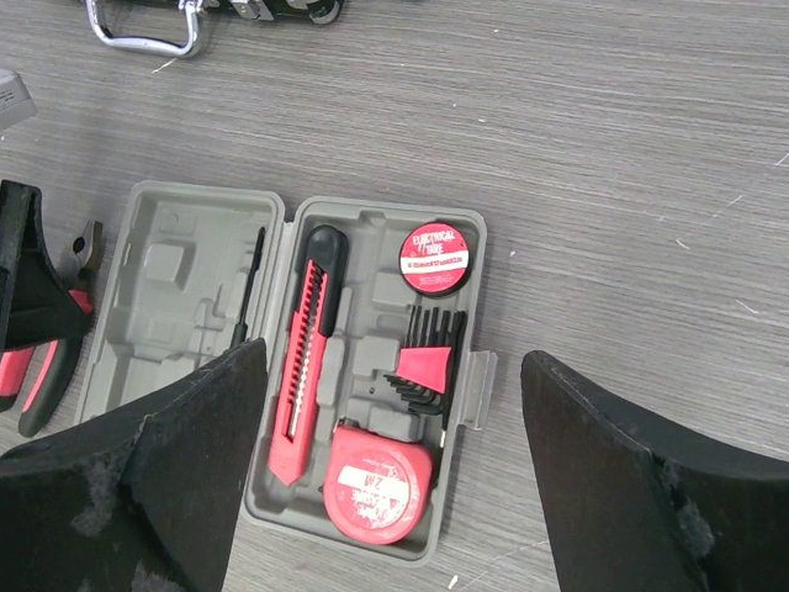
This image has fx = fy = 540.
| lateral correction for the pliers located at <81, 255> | Left. |
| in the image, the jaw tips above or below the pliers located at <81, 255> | Below. |
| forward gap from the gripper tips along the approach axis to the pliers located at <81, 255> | 20 cm. |
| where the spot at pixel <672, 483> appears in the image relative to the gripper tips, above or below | Below. |
